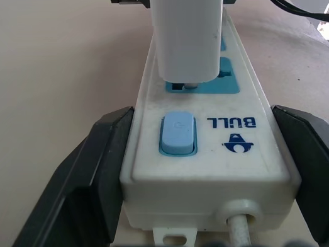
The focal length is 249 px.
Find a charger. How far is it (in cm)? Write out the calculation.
Location: (187, 7)
Endpoints: (152, 14), (222, 14)
Size in pixels = 222 - 152 = 70 px
Physical size ≈ 2.2 cm
Depth = focal length * physical size / size in pixels = 249 * 2.2 / 70 = 7.8 cm
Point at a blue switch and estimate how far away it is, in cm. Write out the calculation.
Location: (176, 133)
Endpoints: (161, 133), (195, 133)
Size in pixels = 195 - 161 = 34 px
Physical size ≈ 1.2 cm
Depth = focal length * physical size / size in pixels = 249 * 1.2 / 34 = 8.8 cm
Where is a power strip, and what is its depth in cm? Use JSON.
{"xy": [205, 159], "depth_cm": 8.0}
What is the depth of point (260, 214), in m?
0.079
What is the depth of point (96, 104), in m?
0.152
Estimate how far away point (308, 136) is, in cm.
7.5
